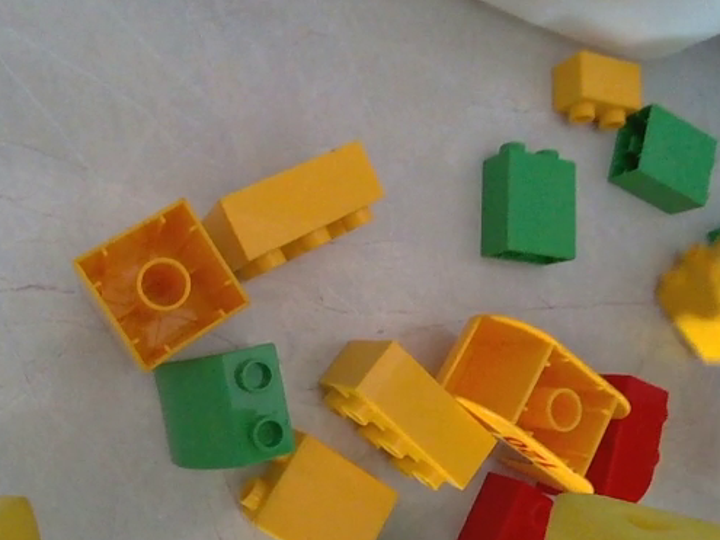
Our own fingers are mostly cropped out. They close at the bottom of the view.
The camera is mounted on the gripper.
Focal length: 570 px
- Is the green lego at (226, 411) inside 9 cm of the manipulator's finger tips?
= Yes
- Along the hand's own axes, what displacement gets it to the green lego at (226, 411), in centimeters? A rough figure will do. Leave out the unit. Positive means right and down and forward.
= (-2, 2, 6)
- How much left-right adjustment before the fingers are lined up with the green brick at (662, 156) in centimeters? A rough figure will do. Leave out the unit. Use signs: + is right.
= 15
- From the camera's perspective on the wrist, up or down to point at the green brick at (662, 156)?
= up
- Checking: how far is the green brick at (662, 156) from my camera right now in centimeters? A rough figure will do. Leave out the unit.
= 23
